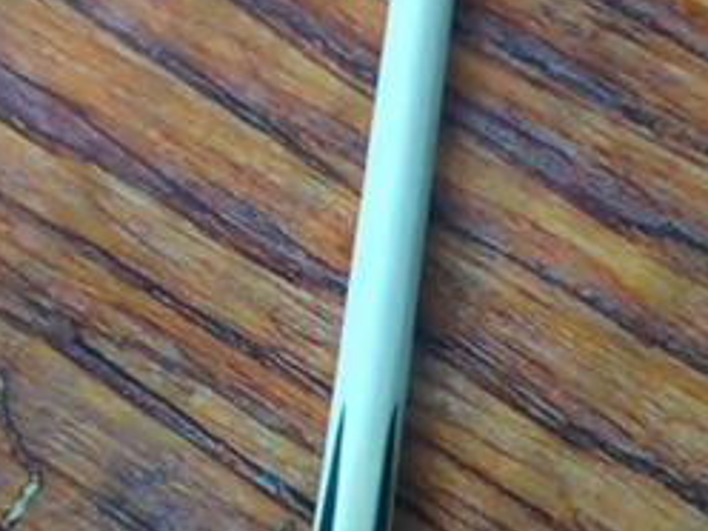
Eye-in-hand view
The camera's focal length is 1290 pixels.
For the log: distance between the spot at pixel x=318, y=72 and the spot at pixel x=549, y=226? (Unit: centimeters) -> 6.1 cm
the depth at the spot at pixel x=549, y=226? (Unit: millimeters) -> 285 mm
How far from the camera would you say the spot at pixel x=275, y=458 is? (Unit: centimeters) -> 28.7 cm
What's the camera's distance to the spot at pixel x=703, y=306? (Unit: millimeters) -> 282 mm
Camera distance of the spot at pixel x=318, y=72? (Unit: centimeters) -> 28.9 cm
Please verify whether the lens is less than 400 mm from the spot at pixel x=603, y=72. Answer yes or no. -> Yes
